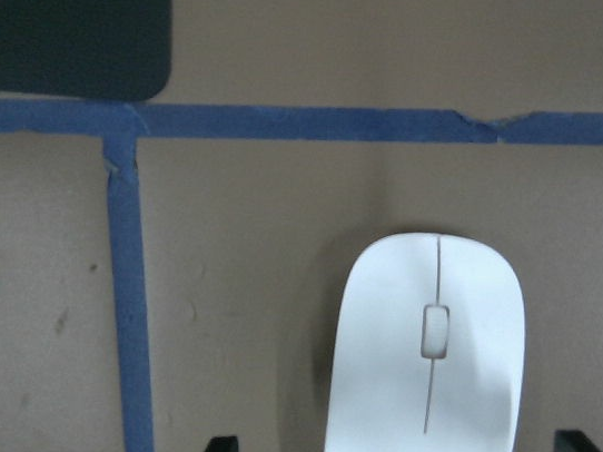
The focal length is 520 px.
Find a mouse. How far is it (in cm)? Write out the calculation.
Location: (424, 380)
Edges: (332, 374), (520, 394)
Size in the image = √((520 - 332)² + (394 - 374)²) = 189 px
Physical size ≈ 5.8 cm
Distance = focal length · physical size / size in the image = 520 · 5.8 / 189 = 16.0 cm
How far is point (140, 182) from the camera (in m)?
0.159
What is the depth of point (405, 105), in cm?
15.7
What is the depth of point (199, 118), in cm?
15.6
